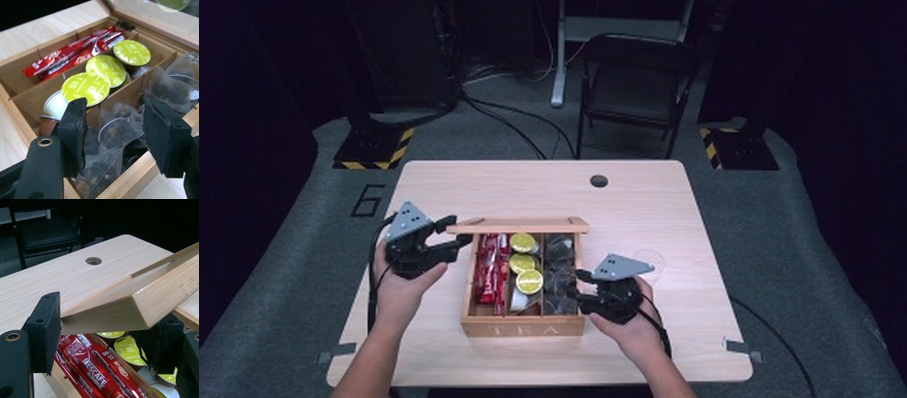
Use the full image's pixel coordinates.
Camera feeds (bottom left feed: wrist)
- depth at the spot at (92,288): 0.457m
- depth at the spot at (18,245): 1.110m
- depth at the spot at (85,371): 0.216m
